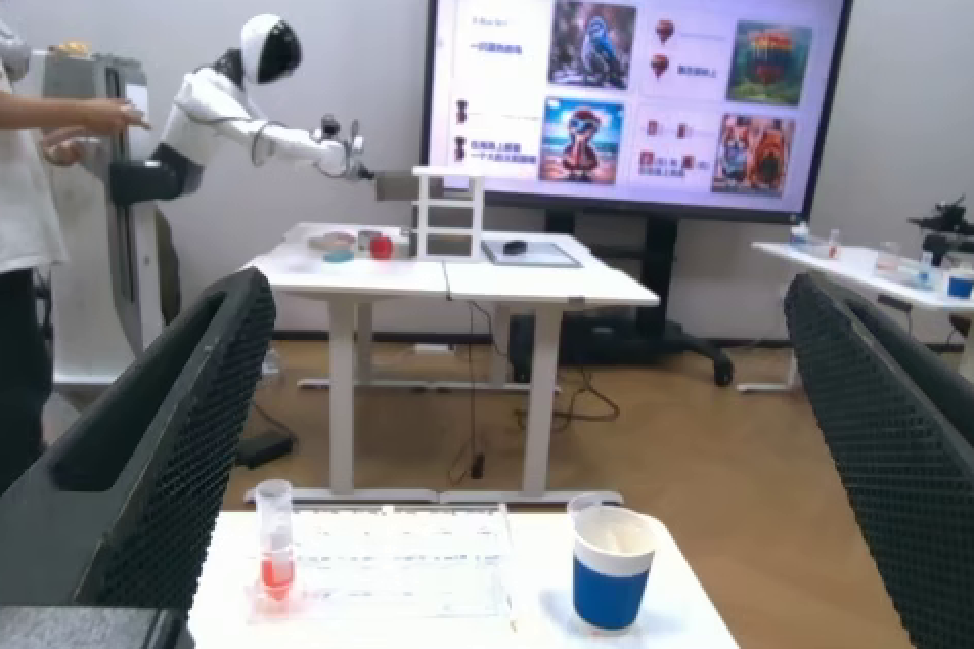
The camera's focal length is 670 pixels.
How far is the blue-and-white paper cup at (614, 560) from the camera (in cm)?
57.2
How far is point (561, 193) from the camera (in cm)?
314.6
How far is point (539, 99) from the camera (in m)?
3.020
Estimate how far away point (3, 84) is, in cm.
145.1
